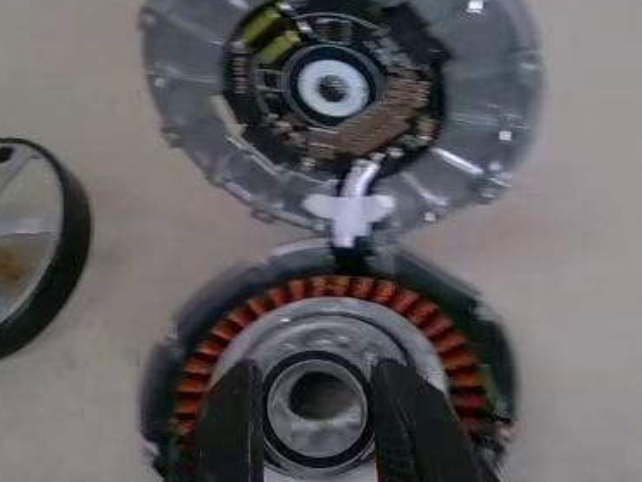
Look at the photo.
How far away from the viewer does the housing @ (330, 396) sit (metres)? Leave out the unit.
0.167
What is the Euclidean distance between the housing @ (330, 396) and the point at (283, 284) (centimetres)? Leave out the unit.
3.7
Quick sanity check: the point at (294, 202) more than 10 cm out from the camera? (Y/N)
Y
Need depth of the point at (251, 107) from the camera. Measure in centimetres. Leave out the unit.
17.3
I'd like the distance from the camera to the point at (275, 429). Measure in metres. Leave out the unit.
0.161
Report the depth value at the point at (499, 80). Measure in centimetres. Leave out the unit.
14.9
